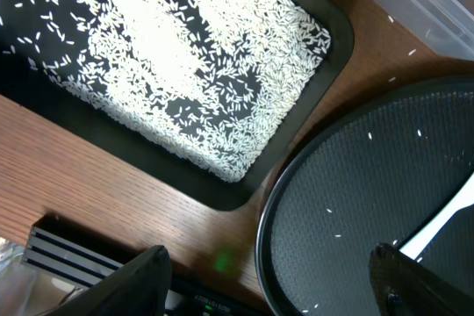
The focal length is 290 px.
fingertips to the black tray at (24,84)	27 centimeters
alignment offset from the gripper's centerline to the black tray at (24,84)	left 21 centimeters, up 2 centimeters
